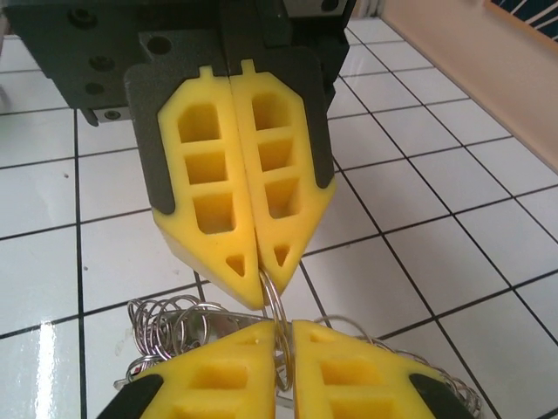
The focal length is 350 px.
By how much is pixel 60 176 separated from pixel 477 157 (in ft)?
1.74

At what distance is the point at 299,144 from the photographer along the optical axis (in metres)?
0.10

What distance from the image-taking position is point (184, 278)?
1.048ft

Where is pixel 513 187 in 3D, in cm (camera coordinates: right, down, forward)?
(30.8, -3.4, 44.7)

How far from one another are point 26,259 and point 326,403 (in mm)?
352

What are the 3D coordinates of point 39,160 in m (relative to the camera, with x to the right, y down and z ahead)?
(-0.273, -0.060, 0.389)

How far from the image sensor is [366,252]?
0.36 metres

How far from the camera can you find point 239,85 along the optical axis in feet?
0.30

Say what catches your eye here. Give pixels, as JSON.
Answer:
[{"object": "wire", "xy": [275, 301]}]

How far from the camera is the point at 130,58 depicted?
103 millimetres

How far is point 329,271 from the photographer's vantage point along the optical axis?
1.116 ft

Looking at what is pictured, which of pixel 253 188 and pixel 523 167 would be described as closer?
pixel 253 188

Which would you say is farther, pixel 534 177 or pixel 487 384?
pixel 534 177

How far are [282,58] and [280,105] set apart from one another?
0.50 inches

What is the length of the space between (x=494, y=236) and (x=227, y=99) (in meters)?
0.40

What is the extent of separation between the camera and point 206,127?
0.317ft

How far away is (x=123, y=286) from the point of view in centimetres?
30.8

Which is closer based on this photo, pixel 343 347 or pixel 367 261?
pixel 343 347
